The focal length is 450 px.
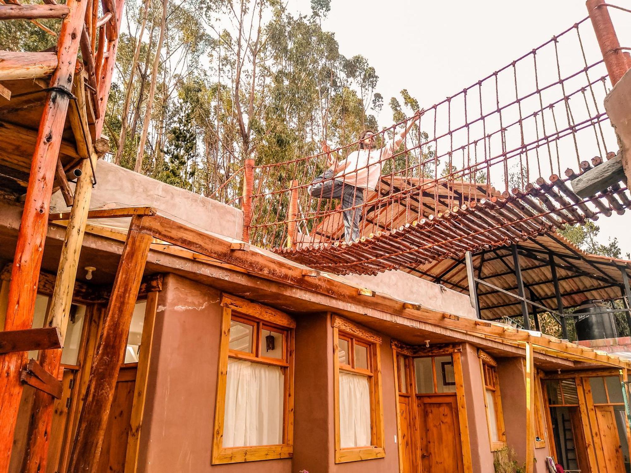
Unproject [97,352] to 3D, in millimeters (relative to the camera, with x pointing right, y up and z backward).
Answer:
(-1255, -666, -2580)

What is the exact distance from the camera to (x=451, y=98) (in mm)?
4625

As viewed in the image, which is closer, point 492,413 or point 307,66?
point 492,413

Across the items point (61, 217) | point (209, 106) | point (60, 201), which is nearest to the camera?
point (61, 217)

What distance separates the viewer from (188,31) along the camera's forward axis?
20906 millimetres

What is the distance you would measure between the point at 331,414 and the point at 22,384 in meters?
3.97

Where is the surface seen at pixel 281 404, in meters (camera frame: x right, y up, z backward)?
(-0.45, -2.20, -5.88)

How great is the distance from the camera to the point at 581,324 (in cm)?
1323

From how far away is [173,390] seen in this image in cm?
442

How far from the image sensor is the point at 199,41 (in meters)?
21.5

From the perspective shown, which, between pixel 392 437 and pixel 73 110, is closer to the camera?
pixel 73 110

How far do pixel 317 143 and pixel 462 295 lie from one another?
13740 millimetres

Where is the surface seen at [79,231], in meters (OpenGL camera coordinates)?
(-1.75, 0.04, -3.32)

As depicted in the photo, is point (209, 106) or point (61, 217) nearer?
point (61, 217)

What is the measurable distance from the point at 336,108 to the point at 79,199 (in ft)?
70.4

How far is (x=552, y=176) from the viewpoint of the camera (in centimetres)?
323

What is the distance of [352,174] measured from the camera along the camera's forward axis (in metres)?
6.52

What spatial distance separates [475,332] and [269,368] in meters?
3.09

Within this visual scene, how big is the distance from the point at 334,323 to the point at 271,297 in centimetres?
115

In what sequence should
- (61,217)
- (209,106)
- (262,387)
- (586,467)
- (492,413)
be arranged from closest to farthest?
(61,217) < (262,387) < (492,413) < (586,467) < (209,106)

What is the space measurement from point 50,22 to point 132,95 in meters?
5.53

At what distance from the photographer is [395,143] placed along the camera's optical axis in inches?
227

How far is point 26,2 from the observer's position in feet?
37.4
